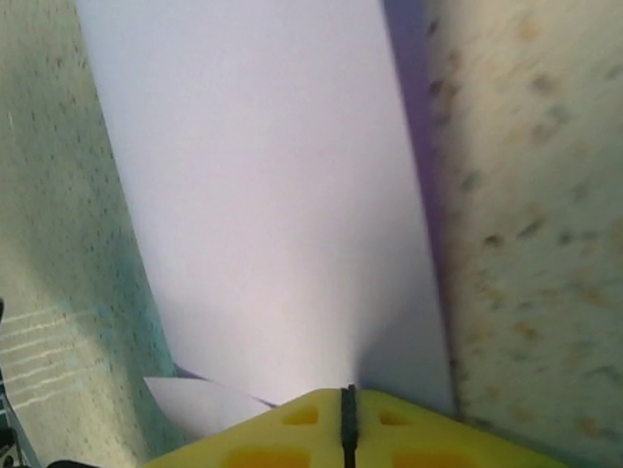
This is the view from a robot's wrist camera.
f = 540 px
The z-distance from the camera to pixel <279, 271> is 101mm.
Looking at pixel <461, 80> and pixel <121, 427>, the camera sits closer to pixel <461, 80>.
In this image, the depth of pixel <395, 431> is roughly 73mm.
The distance from the camera to pixel <305, 232> is 91mm.
Between pixel <269, 84> and pixel <518, 140>, the more distant from the lens is pixel <269, 84>.
Measured point to point, pixel <518, 140> and pixel <305, 232> are 40mm apart.
The real-world distance between pixel <395, 431> and pixel <461, 80> is approximately 48mm.
